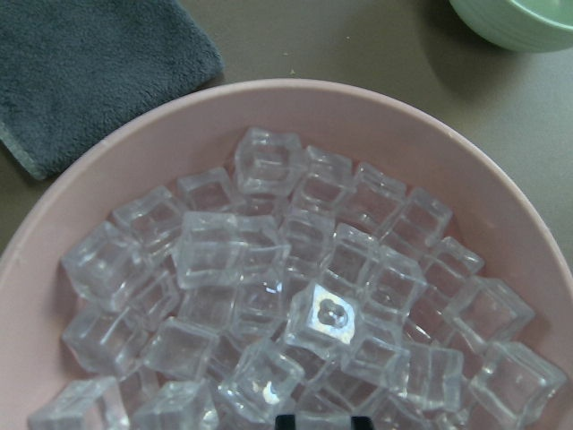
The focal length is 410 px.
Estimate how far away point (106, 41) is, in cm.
23.5
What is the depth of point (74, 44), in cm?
23.2
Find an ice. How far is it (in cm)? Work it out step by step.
Position in the image: (106, 340)
Endpoints: (64, 333), (143, 345)
Size in the image = √((143 − 64)² + (345 − 333)²) = 80 px
Physical size ≈ 3.0 cm
Depth = focal length × physical size / size in the image = 410 × 3.0 / 80 = 15.4 cm
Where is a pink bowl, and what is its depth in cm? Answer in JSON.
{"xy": [188, 136], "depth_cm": 15.7}
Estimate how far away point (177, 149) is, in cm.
15.9
